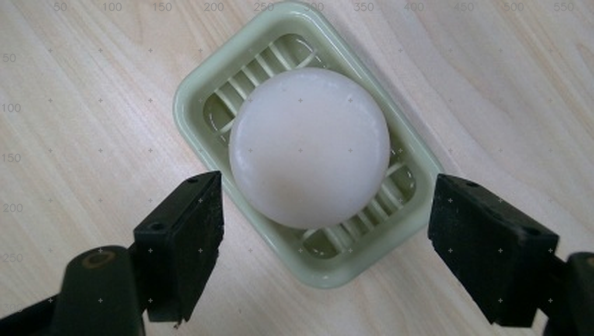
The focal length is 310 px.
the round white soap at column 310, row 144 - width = 2.4 inches
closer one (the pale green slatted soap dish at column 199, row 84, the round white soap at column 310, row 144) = the round white soap
